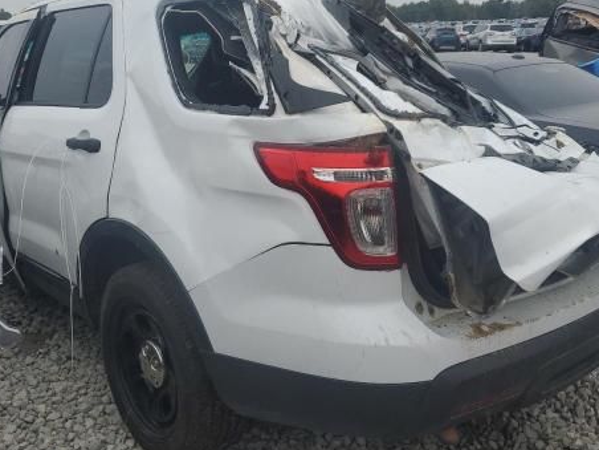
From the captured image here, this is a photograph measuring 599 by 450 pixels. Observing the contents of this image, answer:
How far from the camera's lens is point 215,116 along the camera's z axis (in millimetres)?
2061

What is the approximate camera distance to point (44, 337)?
364 centimetres

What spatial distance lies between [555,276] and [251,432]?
53.5 inches

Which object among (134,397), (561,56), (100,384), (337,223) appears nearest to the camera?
(337,223)

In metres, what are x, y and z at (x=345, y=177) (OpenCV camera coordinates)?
(0.13, -0.14, 1.82)

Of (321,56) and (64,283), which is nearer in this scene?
(321,56)

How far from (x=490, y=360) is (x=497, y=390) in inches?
4.2

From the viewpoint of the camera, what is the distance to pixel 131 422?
261cm

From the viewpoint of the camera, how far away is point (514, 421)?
2752 millimetres

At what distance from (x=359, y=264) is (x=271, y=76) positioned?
673 millimetres

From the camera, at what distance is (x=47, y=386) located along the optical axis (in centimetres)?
314

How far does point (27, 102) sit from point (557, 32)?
872cm

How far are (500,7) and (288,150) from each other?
5994 centimetres

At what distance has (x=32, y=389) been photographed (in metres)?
3.13

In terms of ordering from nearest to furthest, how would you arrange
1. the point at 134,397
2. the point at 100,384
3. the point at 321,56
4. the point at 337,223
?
the point at 337,223, the point at 321,56, the point at 134,397, the point at 100,384

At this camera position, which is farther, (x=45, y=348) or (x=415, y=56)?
(x=45, y=348)

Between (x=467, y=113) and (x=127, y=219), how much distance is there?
1.45 meters

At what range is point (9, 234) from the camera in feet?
11.0

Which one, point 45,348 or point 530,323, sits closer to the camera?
point 530,323

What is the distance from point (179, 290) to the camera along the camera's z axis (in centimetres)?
215

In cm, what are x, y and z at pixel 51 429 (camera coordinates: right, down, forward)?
(-104, 86, 283)

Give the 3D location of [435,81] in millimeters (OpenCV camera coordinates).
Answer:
(626, -659, 2936)

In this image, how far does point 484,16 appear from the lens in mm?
55735
